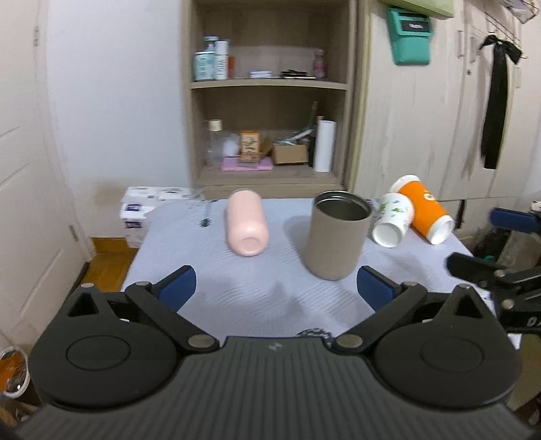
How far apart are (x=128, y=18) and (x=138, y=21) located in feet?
0.20

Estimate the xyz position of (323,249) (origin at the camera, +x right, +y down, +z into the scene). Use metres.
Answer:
(0.062, 0.049, 0.307)

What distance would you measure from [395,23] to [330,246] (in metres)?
0.63

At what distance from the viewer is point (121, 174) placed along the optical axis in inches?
43.17

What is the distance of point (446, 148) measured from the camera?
71.8cm

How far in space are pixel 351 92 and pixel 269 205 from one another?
457 mm

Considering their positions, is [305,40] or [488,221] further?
[488,221]

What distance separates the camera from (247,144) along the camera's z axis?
3.037 ft

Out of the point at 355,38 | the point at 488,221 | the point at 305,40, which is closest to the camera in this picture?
the point at 355,38

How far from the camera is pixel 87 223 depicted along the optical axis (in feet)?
3.96

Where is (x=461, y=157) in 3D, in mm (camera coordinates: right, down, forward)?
(706, -200, 741)

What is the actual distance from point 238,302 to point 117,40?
3.846ft

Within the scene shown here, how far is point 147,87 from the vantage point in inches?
35.53

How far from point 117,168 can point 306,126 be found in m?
0.92

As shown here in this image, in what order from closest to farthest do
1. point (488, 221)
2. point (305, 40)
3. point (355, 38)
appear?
1. point (355, 38)
2. point (305, 40)
3. point (488, 221)

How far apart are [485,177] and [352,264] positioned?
975 mm

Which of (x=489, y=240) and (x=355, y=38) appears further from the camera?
(x=489, y=240)

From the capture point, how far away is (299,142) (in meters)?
0.93

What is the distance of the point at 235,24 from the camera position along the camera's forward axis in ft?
2.49

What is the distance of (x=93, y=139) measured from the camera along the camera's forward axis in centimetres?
97.6

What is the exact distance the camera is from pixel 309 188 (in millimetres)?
808

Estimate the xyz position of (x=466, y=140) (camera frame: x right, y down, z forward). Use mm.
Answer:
(712, -260, 706)

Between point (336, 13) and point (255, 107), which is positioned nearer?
point (336, 13)
